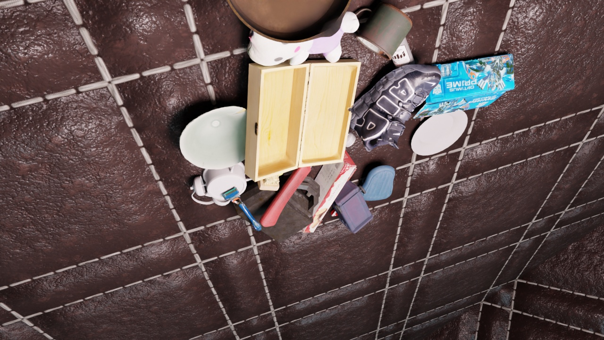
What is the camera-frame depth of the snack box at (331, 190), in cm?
121.5
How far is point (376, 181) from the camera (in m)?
1.260
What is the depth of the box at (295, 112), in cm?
94.3
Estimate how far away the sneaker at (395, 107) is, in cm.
98.8
